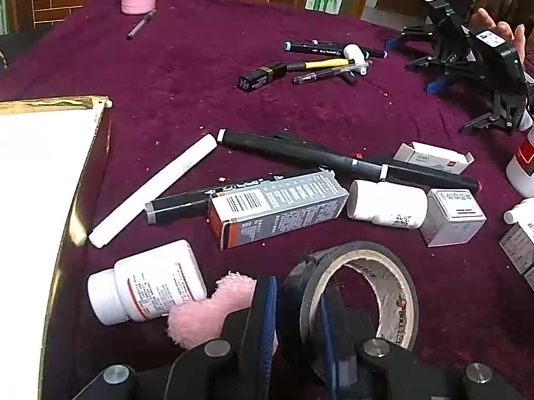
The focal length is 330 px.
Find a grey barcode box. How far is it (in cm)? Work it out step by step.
Location: (266, 210)
Opposite edges: (272, 181), (285, 232)
Size in pixels = sqrt((285 - 272)^2 + (232 - 181)^2) = 53 px
Physical size: about 3.6 cm
Distance from the camera = focal length * physical size / size in pixels = 330 * 3.6 / 53 = 22.4 cm
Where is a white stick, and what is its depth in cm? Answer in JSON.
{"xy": [116, 221], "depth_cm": 19.5}
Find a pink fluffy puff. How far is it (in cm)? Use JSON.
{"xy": [194, 324], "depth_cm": 14.6}
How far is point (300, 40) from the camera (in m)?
0.524
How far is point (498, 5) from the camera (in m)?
2.682
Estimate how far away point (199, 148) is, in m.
0.252
